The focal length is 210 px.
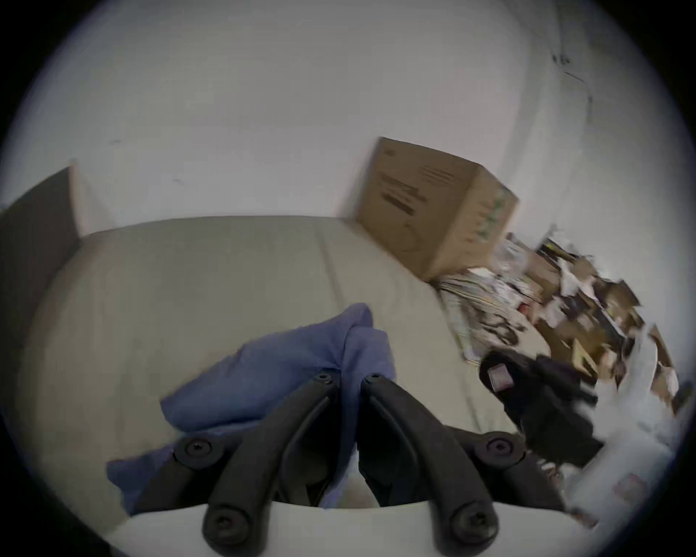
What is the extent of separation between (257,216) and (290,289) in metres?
0.526

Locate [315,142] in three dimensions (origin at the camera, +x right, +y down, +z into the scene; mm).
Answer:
(-146, -619, 809)

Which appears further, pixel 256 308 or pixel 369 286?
pixel 369 286

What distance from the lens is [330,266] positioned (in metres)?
0.690

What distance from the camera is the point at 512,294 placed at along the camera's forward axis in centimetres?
79.4

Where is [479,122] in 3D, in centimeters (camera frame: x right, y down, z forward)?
(94.1, -112.6, 102.0)

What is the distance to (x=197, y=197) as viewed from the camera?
699 mm

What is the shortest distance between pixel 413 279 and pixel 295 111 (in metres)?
0.859

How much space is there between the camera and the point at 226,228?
2.385ft

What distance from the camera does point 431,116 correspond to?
2.997 feet

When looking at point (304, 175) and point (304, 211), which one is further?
point (304, 211)

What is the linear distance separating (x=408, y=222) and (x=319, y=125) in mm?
593

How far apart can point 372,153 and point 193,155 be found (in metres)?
0.852

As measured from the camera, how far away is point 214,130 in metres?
0.569

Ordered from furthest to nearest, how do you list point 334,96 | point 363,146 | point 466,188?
point 363,146
point 334,96
point 466,188

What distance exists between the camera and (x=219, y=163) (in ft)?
2.186

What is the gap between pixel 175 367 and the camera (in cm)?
27.7

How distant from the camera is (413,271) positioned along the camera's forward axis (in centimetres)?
82.2

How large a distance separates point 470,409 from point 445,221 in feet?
1.976

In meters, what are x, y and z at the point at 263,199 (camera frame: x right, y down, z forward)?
(-0.387, -0.365, 0.865)

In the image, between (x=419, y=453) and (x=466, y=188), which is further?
(x=466, y=188)

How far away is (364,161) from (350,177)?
0.116 metres

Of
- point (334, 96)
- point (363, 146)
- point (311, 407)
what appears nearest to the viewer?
point (311, 407)
